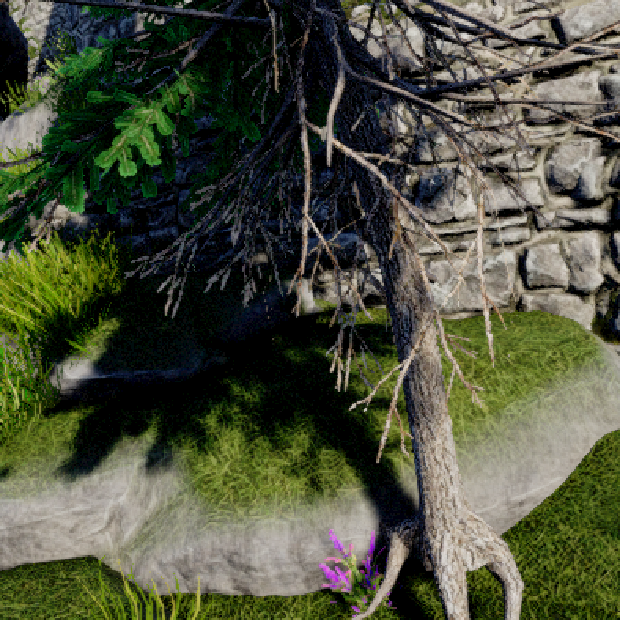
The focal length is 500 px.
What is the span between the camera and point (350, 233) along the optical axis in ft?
19.0

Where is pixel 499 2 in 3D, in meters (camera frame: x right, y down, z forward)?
(1.94, -3.18, 5.27)

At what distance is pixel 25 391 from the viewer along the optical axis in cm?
437

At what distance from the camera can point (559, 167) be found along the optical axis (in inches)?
198

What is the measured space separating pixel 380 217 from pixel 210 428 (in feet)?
7.86

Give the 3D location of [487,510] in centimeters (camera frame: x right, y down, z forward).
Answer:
(123, 141, 372)

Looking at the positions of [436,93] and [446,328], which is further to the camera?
[446,328]

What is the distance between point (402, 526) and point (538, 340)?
2144 millimetres

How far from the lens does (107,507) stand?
3872 millimetres

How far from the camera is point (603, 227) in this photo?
4999mm

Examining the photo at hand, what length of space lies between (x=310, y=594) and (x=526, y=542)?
152 centimetres

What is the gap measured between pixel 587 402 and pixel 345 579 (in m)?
2.28

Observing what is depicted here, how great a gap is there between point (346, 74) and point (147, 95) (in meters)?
0.86

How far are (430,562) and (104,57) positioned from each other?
13.2 feet

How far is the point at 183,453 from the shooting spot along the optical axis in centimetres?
400

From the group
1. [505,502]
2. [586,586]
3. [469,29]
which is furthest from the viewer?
[505,502]

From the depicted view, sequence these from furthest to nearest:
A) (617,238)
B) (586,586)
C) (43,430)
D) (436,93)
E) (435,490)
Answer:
(617,238)
(43,430)
(586,586)
(435,490)
(436,93)

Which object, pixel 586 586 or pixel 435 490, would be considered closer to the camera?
pixel 435 490

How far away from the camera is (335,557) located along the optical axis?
137 inches

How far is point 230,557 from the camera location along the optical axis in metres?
3.54

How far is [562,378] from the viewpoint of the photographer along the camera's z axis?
13.7 ft

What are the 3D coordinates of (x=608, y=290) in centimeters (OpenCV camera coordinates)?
(281, -20, 503)

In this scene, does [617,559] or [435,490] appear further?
[617,559]
